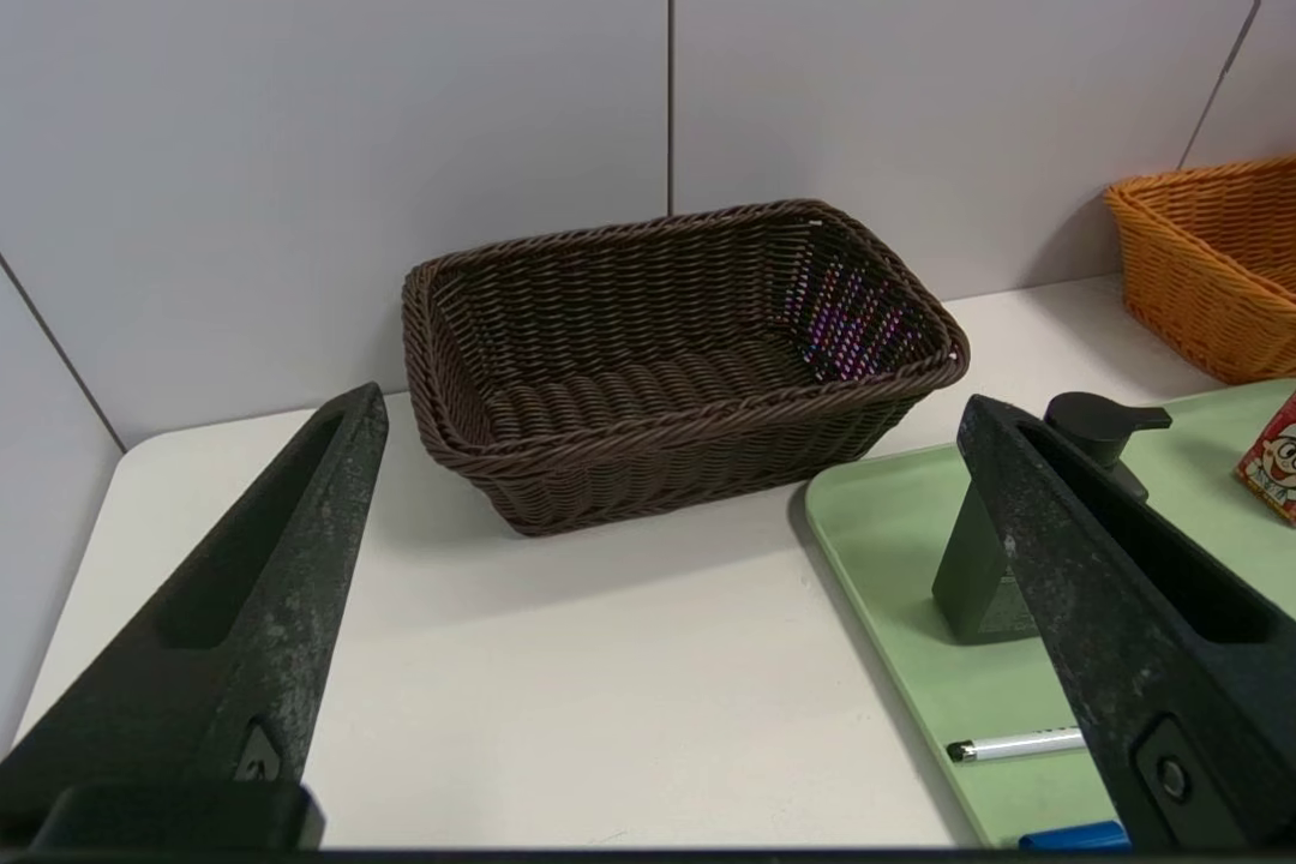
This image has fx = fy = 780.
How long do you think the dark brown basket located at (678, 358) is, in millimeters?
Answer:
294 millimeters
